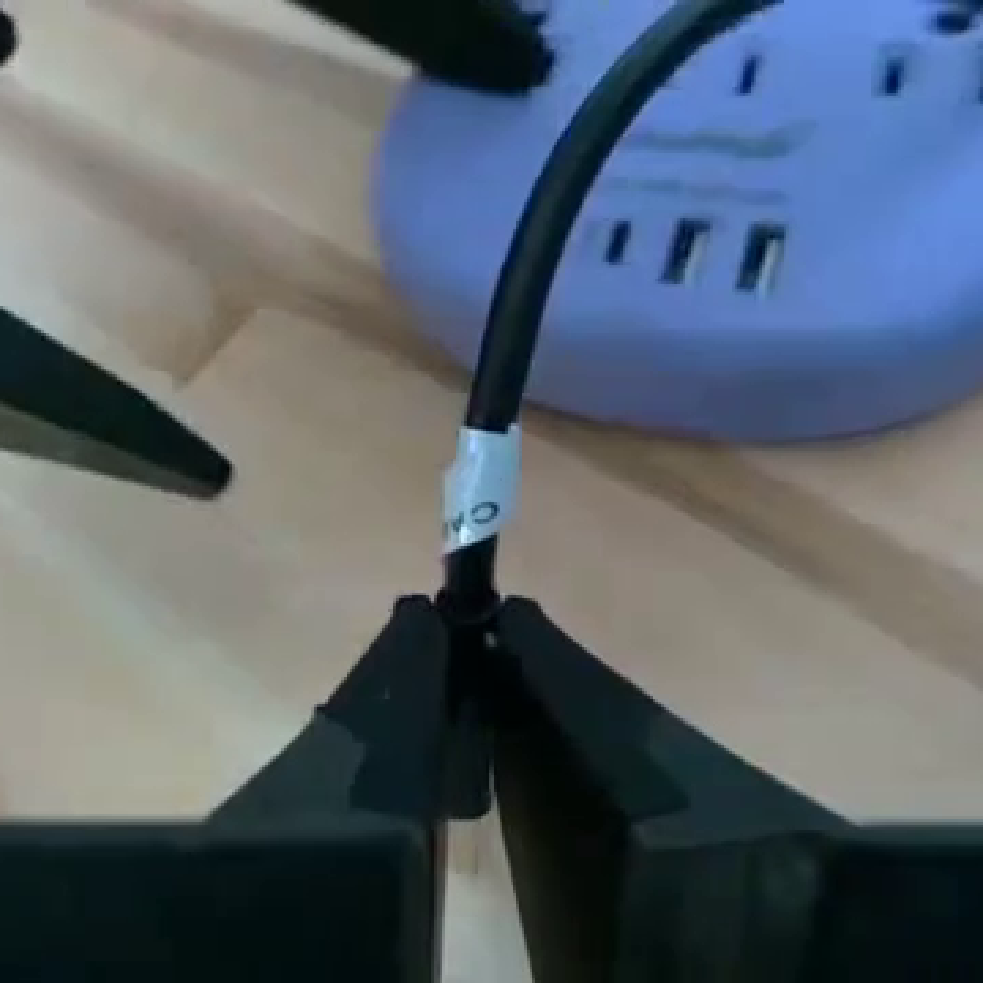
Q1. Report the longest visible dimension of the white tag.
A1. Roughly 0.012 meters.

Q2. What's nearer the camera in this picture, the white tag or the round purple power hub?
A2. The white tag.

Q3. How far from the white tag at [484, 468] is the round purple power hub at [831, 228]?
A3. Roughly 0.064 meters.

